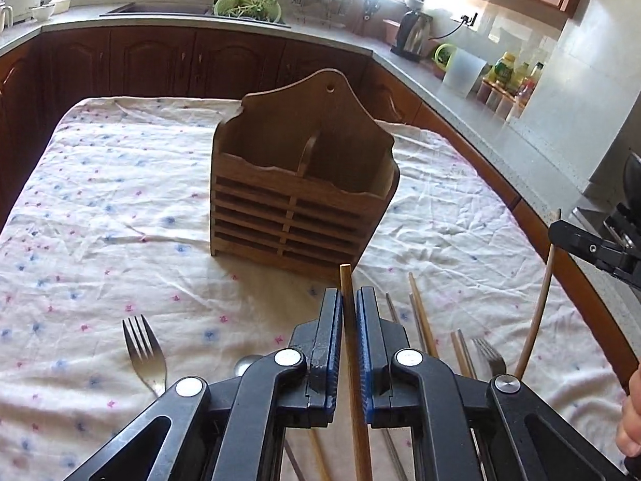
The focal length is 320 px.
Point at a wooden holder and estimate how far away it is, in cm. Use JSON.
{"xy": [304, 171], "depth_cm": 23.6}
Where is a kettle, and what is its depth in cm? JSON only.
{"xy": [413, 30], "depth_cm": 123.3}
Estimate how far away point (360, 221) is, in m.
0.27
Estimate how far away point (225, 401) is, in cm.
5.9
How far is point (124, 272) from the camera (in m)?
0.24
